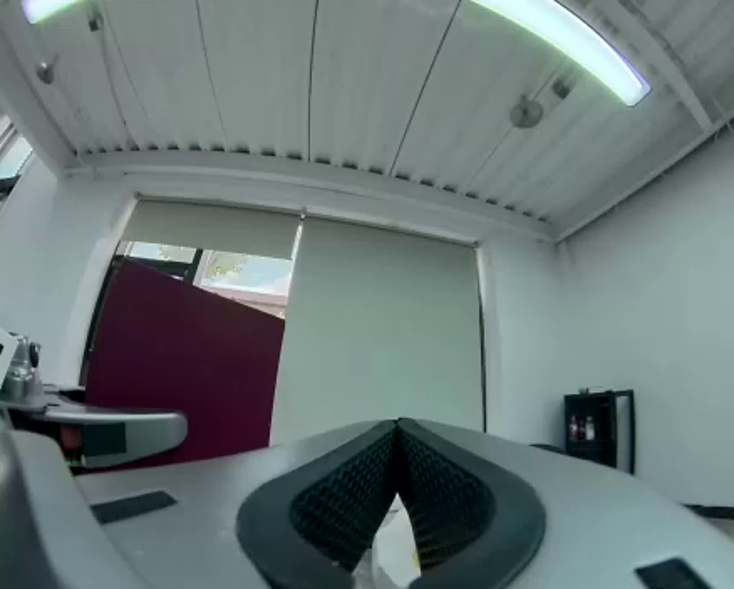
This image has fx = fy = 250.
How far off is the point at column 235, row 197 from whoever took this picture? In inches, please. Around 81.5 in.
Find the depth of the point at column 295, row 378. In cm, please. Around 183.4 cm.
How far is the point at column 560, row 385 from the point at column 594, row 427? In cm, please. Around 58.0 cm.
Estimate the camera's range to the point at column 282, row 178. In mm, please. Around 2076 mm.
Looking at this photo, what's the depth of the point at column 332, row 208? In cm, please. Around 217.5 cm.
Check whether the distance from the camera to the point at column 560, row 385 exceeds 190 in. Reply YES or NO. NO.
